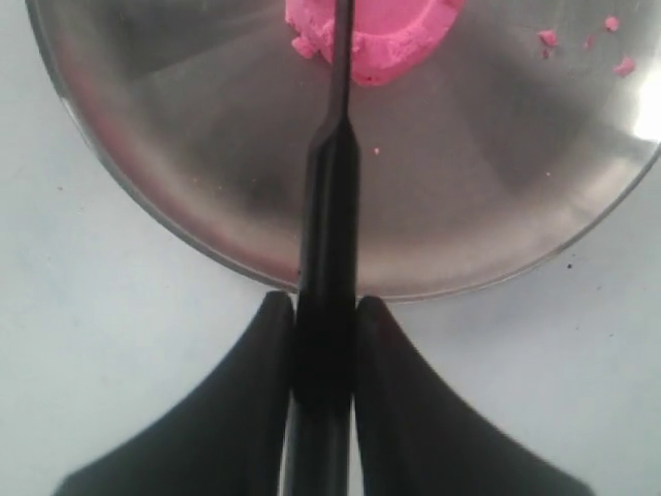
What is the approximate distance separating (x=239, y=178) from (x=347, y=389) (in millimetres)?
109

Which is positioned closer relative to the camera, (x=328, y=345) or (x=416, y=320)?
(x=328, y=345)

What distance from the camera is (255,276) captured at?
0.193 metres

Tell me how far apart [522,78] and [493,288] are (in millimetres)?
89

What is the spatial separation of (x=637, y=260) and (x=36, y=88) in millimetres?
266

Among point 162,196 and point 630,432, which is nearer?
point 162,196

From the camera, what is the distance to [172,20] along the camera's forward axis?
0.636 feet

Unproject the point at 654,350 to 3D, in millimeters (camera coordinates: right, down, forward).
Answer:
(149, 57, 235)

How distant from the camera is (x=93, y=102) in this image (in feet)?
0.617

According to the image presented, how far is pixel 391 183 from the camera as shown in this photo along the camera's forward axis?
204mm

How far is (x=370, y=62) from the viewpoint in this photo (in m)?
0.195

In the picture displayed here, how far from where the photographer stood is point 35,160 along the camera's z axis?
0.666ft

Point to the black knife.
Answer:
(328,207)

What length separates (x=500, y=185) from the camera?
8.21 inches

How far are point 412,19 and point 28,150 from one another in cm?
15.7

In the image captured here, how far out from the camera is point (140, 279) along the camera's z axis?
20.8 cm

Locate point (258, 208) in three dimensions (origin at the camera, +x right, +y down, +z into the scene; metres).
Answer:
(-0.027, -0.007, 0.198)

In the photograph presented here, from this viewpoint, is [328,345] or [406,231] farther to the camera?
[406,231]

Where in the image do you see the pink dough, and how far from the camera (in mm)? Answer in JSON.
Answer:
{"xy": [377, 31], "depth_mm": 190}

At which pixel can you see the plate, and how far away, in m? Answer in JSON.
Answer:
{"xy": [208, 155], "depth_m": 0.196}
